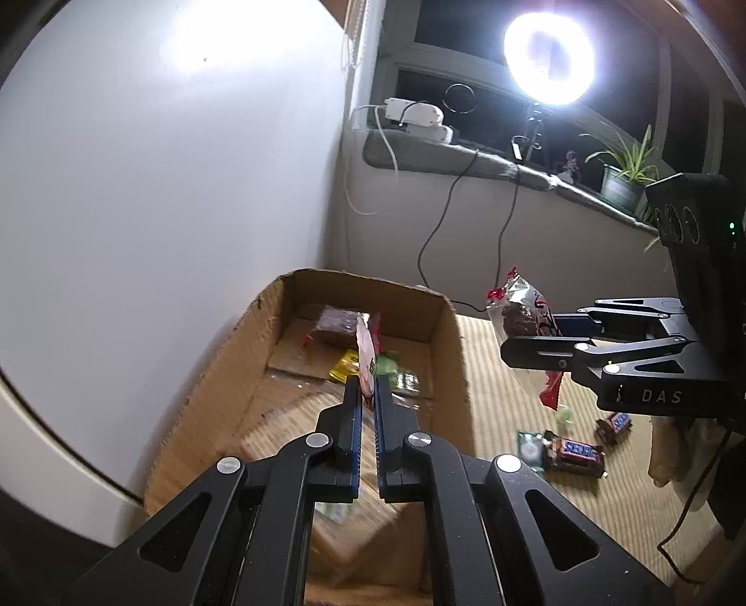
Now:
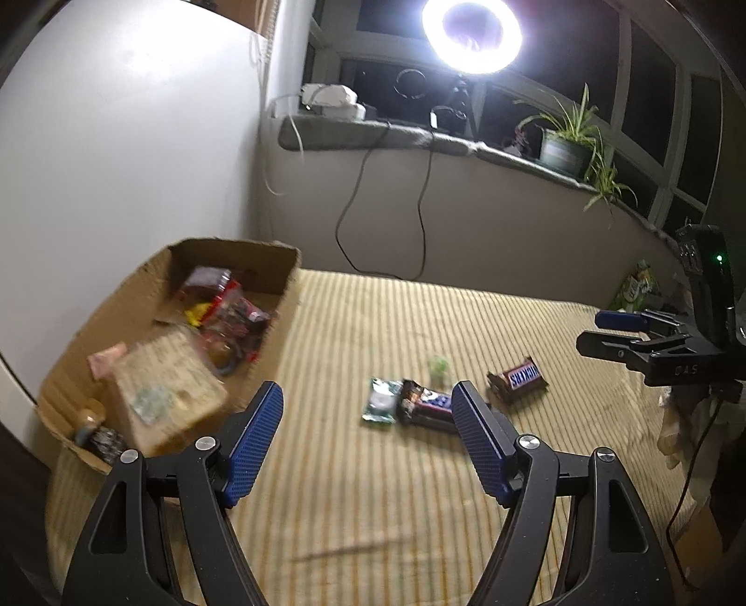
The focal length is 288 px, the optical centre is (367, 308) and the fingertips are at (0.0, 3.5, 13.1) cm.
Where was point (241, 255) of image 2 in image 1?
[372, 295]
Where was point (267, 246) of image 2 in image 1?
[408, 289]
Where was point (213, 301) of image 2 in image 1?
[354, 351]
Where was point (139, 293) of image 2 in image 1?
[253, 336]
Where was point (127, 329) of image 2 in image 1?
[242, 383]
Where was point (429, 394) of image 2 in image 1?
[567, 443]
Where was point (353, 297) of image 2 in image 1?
[479, 344]
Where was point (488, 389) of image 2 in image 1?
[595, 432]
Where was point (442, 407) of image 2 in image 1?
[579, 454]
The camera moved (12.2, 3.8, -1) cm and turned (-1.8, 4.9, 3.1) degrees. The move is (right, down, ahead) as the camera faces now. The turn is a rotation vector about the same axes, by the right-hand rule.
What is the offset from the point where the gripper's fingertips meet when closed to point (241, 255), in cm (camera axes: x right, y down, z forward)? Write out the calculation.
Same point in image 1: (372, 295)
Lens distortion: too large to triangulate
Depth by eye ~ 29.5 cm
Right of the camera ~ -14.1 cm
Down from the camera ~ -5.9 cm
From the fingertips = (right, down, depth) - fingertips = (-14.1, -5.9, 29.5) - (0.0, 3.5, 13.1) = (-14.1, -9.4, 16.4) cm
Would closing now pinch that exact spot? no
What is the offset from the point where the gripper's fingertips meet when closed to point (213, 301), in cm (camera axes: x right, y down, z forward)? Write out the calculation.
Same point in image 1: (354, 351)
Lens distortion: too large to triangulate
Depth by eye ~ 27.2 cm
Right of the camera ~ -16.2 cm
Down from the camera ~ -0.7 cm
From the fingertips = (right, down, depth) - fingertips = (-16.2, -0.7, 27.2) - (0.0, 3.5, 13.1) = (-16.2, -4.2, 14.1) cm
Would closing now pinch that exact spot? no
